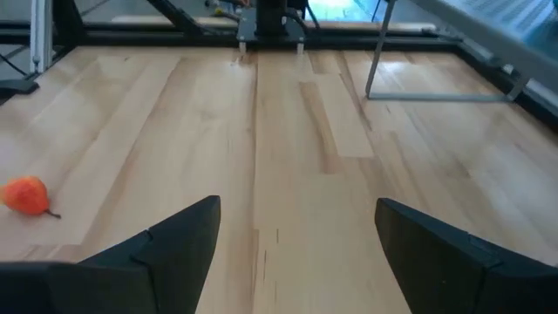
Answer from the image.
**Question:** depth of the surface at <60, 255>
**Answer:** 8.7 inches

**Question:** Camera-to-surface at <23, 207> range?
**Answer:** 9.5 inches

**Question:** I want the one farther from the camera, the surface at <541, 124> or the surface at <71, 44>.
**Answer:** The surface at <71, 44>

**Question:** Can you tell how far the surface at <438, 117> is from the camera?
**Answer:** 15.2 inches

**Question:** Guess how far the surface at <376, 173> is from the lens.
**Answer:** 11.9 inches

**Question:** Estimate the camera's range to the surface at <234, 250>.
**Answer:** 9.0 inches

**Question:** Checking: how far is the surface at <60, 255> from the surface at <71, 44>?
**Answer:** 18.0 inches

